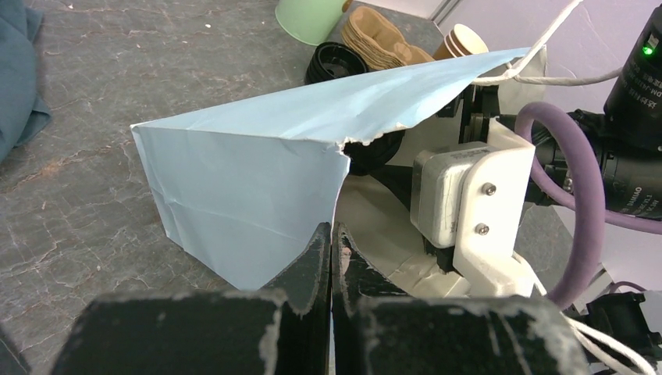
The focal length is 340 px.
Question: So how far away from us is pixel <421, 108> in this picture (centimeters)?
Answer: 13.5

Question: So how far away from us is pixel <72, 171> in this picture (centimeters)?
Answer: 31.2

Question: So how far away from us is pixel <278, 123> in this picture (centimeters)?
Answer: 17.3

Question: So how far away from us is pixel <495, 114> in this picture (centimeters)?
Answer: 18.8

